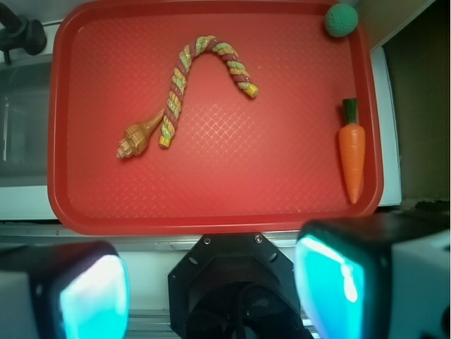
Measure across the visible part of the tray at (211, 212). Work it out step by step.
True size ≈ 40.9 cm
Edges: (50, 117), (376, 117)
Size in the image = 376 − 50 = 326 px
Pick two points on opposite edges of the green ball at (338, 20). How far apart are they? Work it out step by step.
True size ≈ 4.2 cm
Edges: (325, 20), (358, 20)
Size in the image = 358 − 325 = 33 px
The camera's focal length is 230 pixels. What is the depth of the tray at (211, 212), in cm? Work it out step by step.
Distance = focal length × true size / size in the image = 230 × 40.9 / 326 = 28.9 cm
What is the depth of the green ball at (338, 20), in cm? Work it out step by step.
Distance = focal length × true size / size in the image = 230 × 4.2 / 33 = 29.3 cm
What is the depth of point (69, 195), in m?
0.28
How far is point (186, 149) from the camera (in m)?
0.29
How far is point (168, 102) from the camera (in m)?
0.29
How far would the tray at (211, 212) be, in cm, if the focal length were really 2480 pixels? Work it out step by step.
Distance = focal length × true size / size in the image = 2480 × 40.9 / 326 = 311.1 cm
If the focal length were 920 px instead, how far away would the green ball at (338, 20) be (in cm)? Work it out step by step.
Distance = focal length × true size / size in the image = 920 × 4.2 / 33 = 117.1 cm
